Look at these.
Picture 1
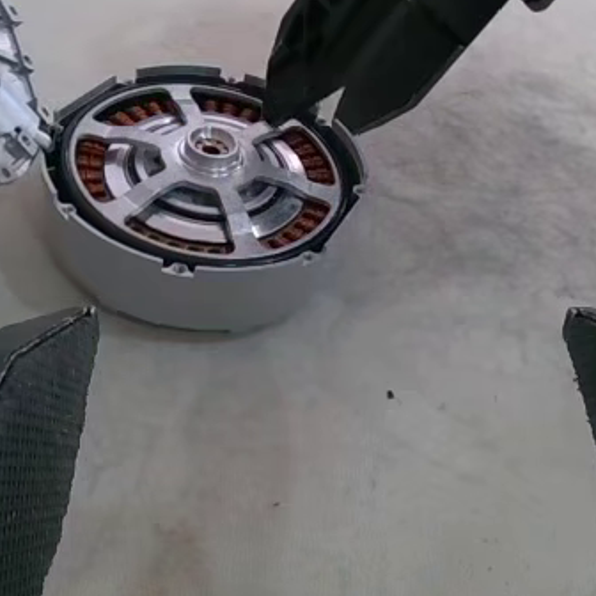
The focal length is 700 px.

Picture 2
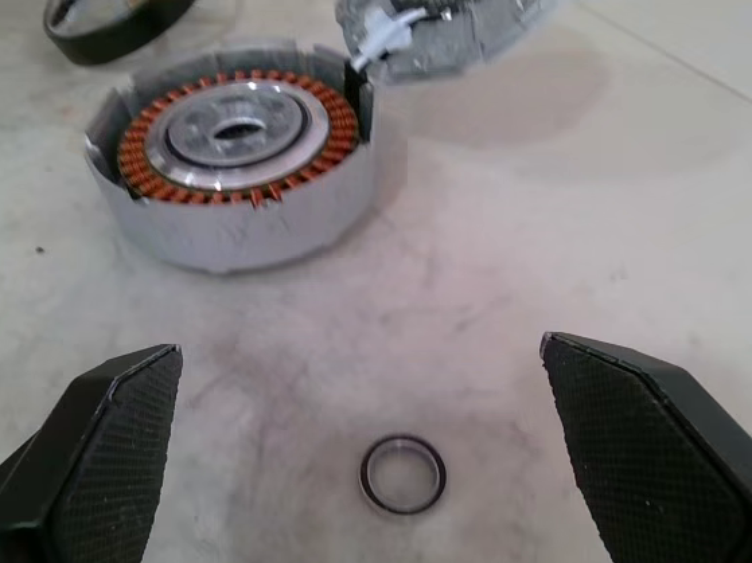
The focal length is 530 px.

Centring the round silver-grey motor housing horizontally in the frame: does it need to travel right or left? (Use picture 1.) Right
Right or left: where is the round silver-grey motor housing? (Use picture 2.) Left
